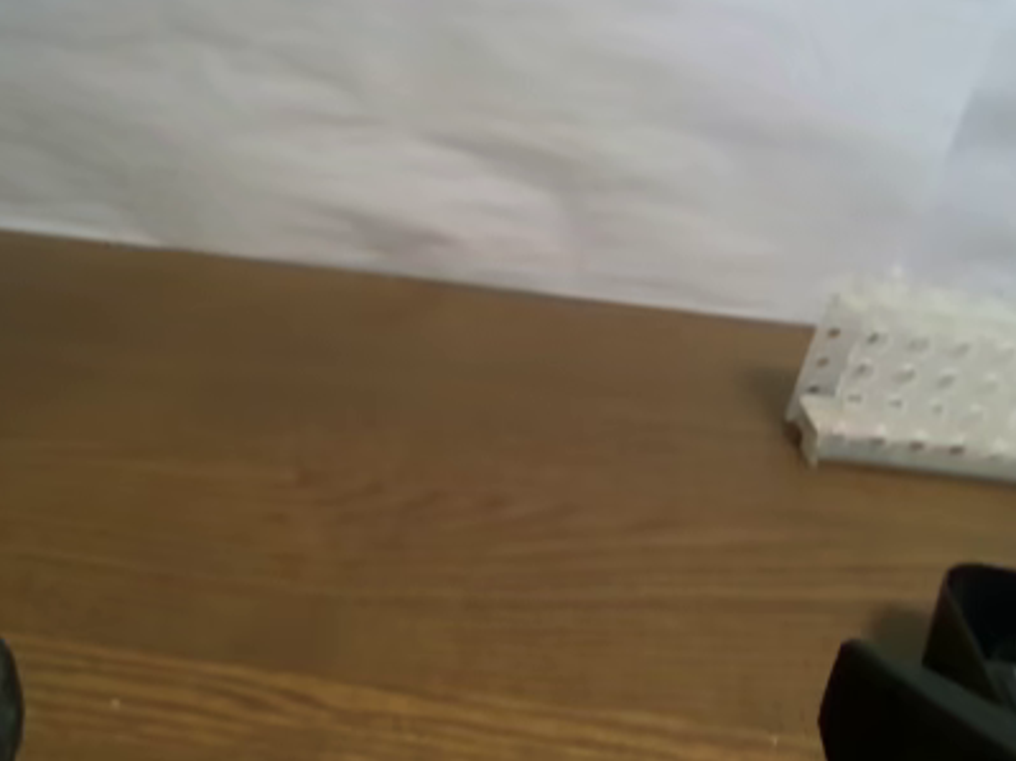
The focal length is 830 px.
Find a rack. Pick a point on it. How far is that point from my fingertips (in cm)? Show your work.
Where the fingertips would meet: pixel (416, 691), depth ≈ 9.6 cm
Rack: pixel (981, 385), depth ≈ 44.3 cm
Ahead = object depth - fingertip depth = 44.3 - 9.6 = 34.7 cm
Right of the fingertips ≈ 30.6 cm
Down from the fingertips ≈ -3.6 cm
Straight-line distance = √(ahead² + right² + down²) = √(34.7² + 30.6² + (-3.6)²) = 46.4 cm
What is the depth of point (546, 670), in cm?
32.0
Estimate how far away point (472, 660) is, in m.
0.322
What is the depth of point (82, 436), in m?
0.427
